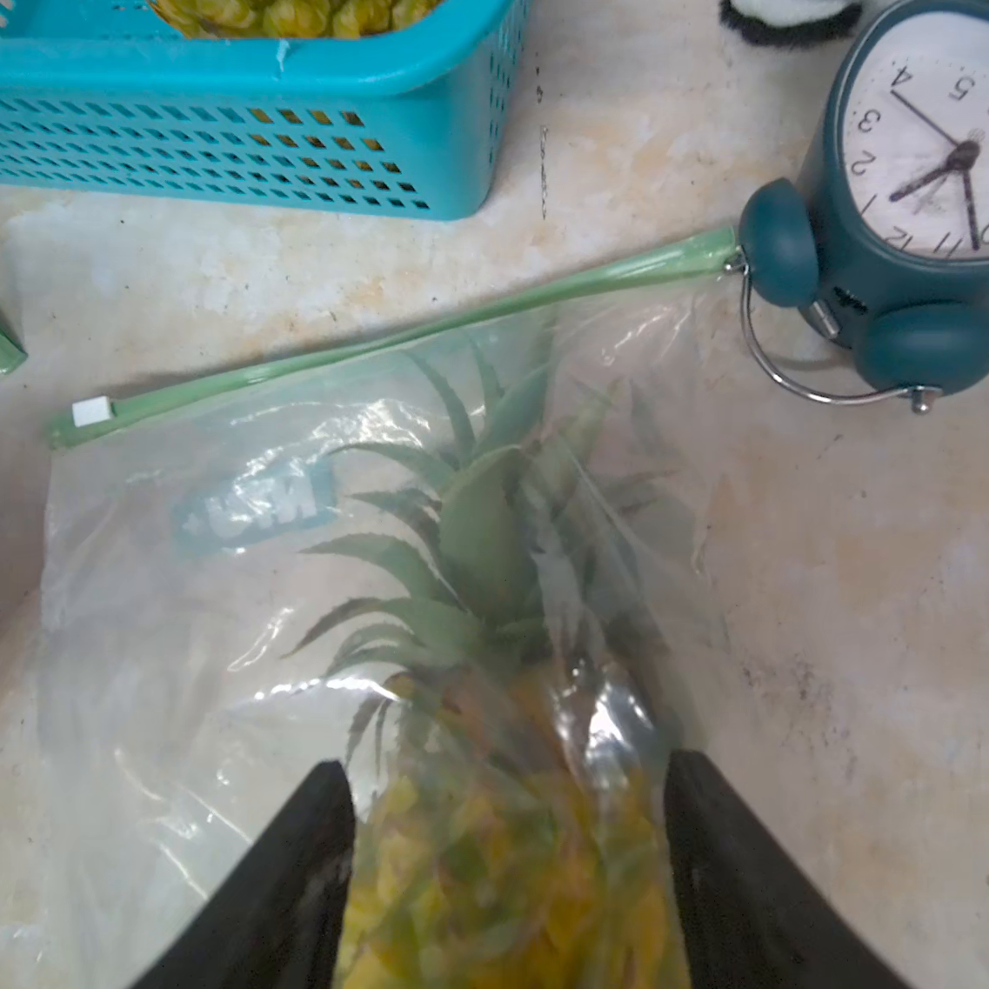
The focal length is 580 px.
Query: As seen by the hand camera, should the hand move up or down to line up on the pineapple at (459,893)?
[A] down
[B] up
Result: [A] down
Query: As seen by the hand camera, should the hand move up or down to line up on the teal basket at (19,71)?
[A] up
[B] down
Result: [A] up
Query: Compute the lateral displacement of the teal basket from the center of the fingertips.
[A] 142 millimeters to the right
[B] 142 millimeters to the left
Result: [B] 142 millimeters to the left
Query: How far left or right should I steer the arm to line up with the pineapple at (459,893)? (Unit: millimeters) Roughly is fine.
Result: 9 millimeters to the left
